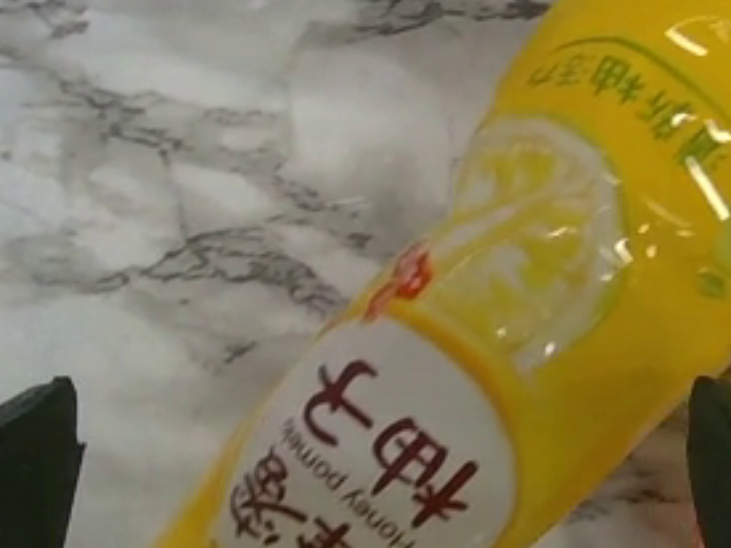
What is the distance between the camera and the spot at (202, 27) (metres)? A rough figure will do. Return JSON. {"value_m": 0.23}
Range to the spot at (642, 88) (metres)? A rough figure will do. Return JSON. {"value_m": 0.15}
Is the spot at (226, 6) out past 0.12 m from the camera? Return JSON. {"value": true}
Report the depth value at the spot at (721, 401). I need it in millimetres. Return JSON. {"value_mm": 131}
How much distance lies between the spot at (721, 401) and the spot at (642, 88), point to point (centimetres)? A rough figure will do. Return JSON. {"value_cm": 5}
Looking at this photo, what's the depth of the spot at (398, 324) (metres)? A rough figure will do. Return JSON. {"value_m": 0.16}
